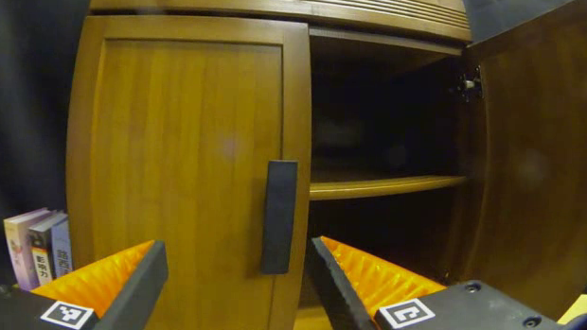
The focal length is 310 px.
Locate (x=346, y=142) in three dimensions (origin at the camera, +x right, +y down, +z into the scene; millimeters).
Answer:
(129, -58, 721)

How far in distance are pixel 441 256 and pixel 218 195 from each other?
0.423 m

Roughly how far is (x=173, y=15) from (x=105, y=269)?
1.065ft

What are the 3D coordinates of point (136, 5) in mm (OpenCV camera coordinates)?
(-182, -209, 273)

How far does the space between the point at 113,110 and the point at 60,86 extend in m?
0.524

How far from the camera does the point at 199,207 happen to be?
0.325 m

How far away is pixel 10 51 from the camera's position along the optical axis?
50.3 cm

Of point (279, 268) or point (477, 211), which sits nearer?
point (279, 268)

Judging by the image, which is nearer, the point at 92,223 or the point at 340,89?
the point at 92,223

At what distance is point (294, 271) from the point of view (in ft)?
1.189

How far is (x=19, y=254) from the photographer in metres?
0.343

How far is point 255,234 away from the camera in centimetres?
34.6

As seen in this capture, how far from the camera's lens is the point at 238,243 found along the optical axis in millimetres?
342

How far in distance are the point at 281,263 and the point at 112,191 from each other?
0.208 meters

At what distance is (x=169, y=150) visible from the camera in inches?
12.16

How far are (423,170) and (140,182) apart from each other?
0.490 metres

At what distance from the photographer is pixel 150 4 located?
27.7cm

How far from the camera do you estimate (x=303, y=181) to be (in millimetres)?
351

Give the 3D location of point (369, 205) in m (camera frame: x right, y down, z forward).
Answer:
(0.206, 0.130, 0.797)

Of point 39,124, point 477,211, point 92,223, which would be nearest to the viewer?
point 92,223

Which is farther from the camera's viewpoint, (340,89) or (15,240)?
(340,89)

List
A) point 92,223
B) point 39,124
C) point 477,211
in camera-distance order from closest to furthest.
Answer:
point 92,223
point 477,211
point 39,124

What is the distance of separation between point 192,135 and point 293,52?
0.161 meters
